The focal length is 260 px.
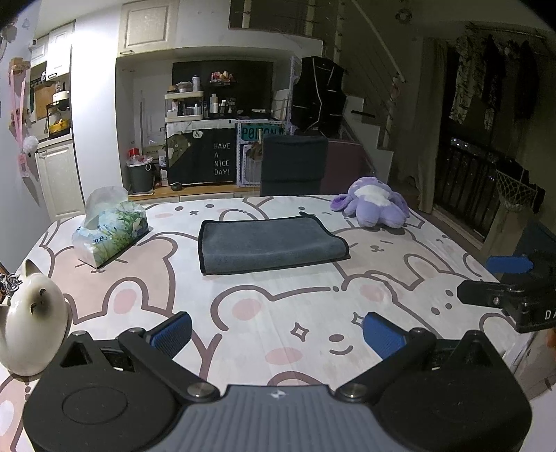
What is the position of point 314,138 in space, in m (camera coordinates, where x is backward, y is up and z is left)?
(-1.366, 0.657, -0.213)

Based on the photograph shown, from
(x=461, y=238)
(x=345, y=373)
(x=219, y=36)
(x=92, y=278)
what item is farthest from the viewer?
(x=461, y=238)

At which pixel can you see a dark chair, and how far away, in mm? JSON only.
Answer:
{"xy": [294, 165], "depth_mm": 1382}

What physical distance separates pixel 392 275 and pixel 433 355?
460 millimetres

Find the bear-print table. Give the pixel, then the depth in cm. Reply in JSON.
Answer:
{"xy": [278, 313], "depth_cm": 40.6}

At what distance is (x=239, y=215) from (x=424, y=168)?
2983mm

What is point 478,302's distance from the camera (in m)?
0.155

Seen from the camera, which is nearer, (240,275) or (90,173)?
(240,275)

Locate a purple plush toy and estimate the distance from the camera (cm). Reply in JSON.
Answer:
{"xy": [372, 207], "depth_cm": 65.2}

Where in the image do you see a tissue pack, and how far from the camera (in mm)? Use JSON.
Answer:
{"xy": [111, 229], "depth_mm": 461}

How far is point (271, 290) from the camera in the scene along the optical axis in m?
0.448

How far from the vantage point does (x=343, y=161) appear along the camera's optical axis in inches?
81.18

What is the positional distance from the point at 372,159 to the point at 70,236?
2581 millimetres

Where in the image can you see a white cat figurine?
(31,320)

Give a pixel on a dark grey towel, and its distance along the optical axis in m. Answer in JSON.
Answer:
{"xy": [268, 243], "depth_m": 0.549}

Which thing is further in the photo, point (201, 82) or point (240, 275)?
point (201, 82)

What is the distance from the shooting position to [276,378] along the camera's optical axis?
1.005 ft

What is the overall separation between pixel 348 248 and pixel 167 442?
1.719 feet

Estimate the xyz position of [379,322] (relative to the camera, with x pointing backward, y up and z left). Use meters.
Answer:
(-0.123, -0.035, -0.053)

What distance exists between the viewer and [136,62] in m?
1.593

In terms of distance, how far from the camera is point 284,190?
1.453m

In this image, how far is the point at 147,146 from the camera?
2.205 metres

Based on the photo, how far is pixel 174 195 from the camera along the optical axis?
212.2cm
